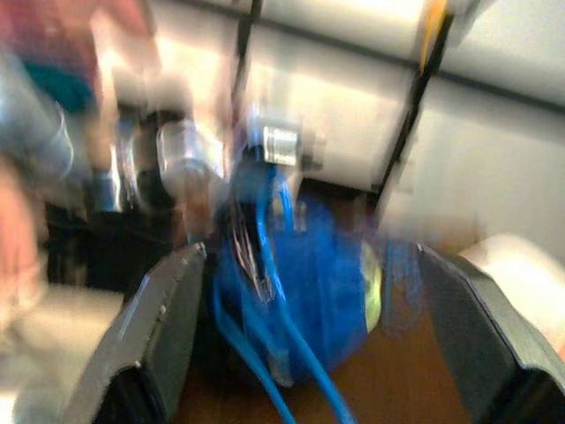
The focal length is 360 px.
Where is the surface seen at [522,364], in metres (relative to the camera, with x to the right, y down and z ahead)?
(0.044, 0.029, 0.066)

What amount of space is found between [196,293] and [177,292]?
17 millimetres

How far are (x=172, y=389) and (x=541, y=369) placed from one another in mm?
73

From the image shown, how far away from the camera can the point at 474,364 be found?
0.262 ft

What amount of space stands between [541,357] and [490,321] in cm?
1.0

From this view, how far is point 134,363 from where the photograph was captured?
0.215 ft

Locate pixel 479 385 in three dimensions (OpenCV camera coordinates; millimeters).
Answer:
(43, 39, 78)

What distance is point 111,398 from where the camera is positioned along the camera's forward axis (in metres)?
0.06

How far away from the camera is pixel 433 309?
10.1 cm

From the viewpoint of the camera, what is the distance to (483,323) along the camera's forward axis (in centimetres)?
7.6

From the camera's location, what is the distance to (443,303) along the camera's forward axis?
95 millimetres

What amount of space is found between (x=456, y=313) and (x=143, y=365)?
72 millimetres

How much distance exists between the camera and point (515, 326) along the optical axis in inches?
2.84

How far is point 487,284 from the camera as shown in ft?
0.28

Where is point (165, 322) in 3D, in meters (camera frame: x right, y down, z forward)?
(-0.025, 0.025, 0.077)

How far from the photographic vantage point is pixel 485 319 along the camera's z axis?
76mm

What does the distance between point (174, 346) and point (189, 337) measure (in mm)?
13
